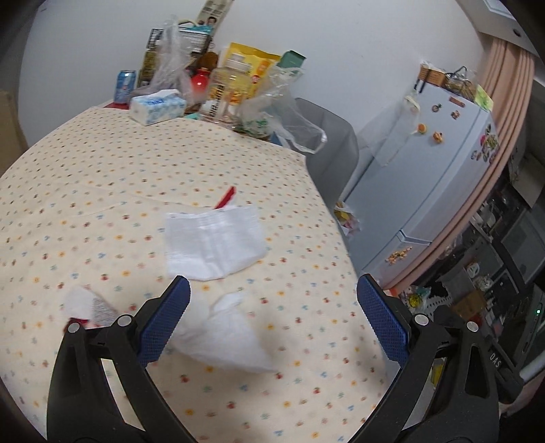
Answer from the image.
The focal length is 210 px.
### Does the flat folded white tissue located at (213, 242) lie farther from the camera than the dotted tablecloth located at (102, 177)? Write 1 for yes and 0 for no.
0

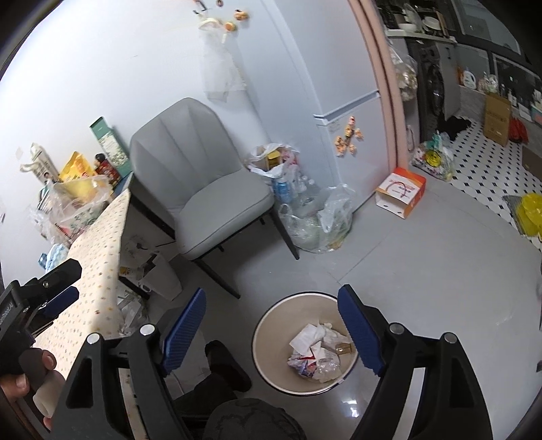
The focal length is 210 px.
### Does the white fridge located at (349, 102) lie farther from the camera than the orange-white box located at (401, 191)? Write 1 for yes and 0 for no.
0

